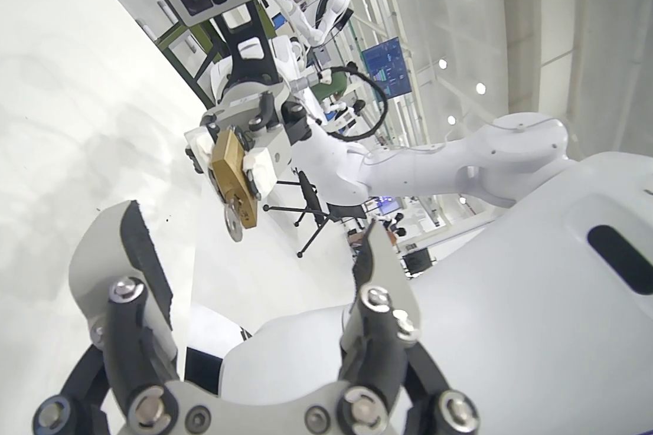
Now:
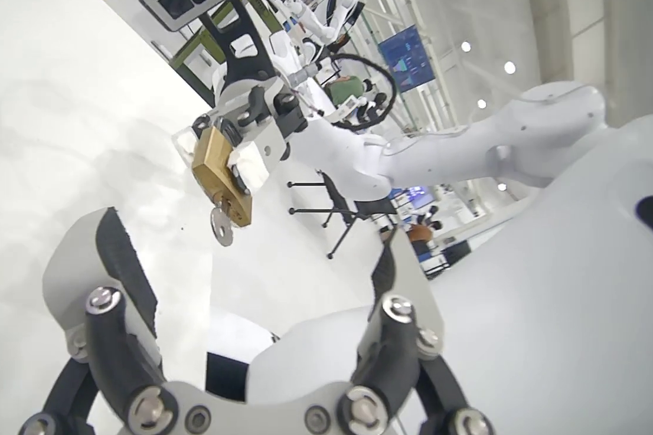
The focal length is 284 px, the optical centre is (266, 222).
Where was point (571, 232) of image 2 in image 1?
[528, 251]
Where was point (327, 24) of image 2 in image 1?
[315, 26]
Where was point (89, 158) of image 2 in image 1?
[77, 141]
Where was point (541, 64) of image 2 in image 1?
[510, 88]
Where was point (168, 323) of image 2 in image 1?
hidden
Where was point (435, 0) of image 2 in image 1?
[419, 16]
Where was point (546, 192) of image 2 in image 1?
[508, 212]
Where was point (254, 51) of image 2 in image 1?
[260, 54]
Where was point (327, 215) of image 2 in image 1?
[299, 215]
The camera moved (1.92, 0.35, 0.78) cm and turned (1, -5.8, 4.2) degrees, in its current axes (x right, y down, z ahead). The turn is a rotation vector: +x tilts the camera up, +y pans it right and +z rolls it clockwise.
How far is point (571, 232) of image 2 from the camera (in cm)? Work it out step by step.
Match in image 1: (528, 251)
Lens distortion: too large to triangulate
Depth by eye ≈ 23.0 cm
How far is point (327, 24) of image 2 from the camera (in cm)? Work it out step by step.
Match in image 1: (315, 26)
Lens distortion: small
Without the rotation = (315, 26) rotated by (-1, 5.8, -4.2) degrees = (330, 25)
Shift in x = 330 - 327 = 3 px, too small to triangulate
Depth by eye ≈ 204.0 cm
